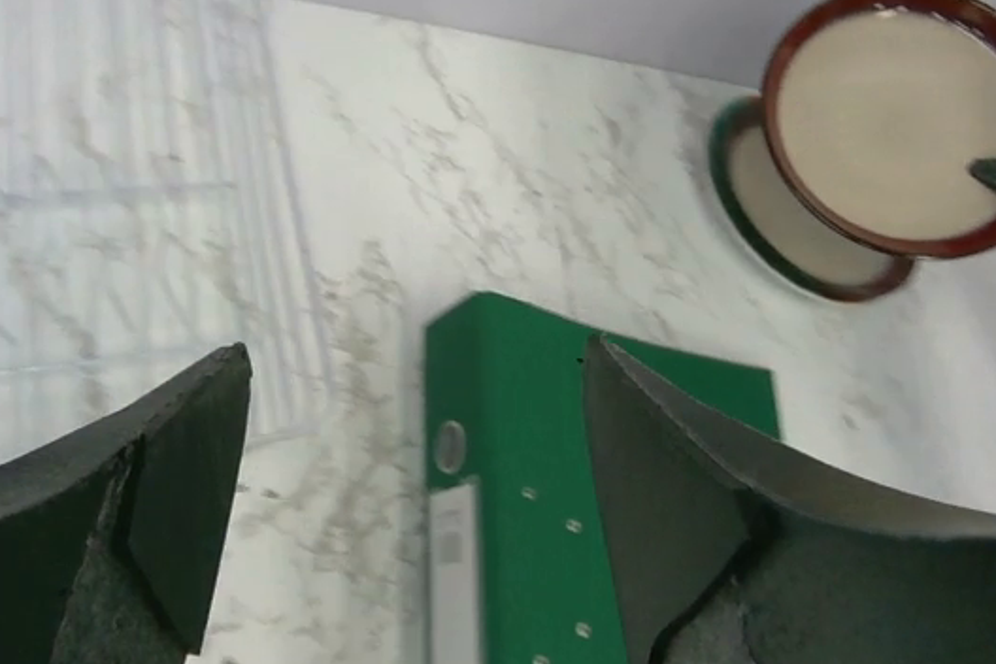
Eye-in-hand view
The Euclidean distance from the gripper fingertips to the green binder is 279mm.
